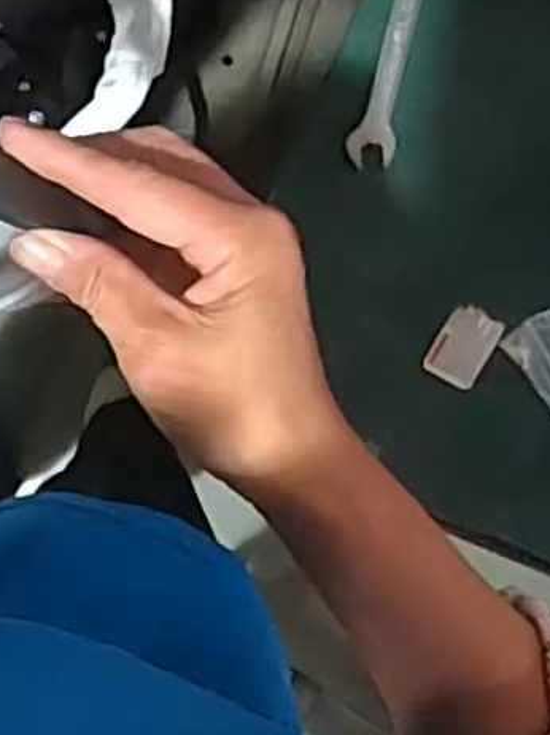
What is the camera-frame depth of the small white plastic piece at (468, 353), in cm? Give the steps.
Opposite edges: (485, 311), (442, 381)
Actual size parallel to the image plane ≈ 4.4 cm
Size in pixels = √((485 − 442)² + (381 − 311)²) = 82 px
Focal length ≈ 1000 px
Distance = focal length × actual size ÷ size in pixels = 1000 × 4.4 ÷ 82 = 53.7 cm
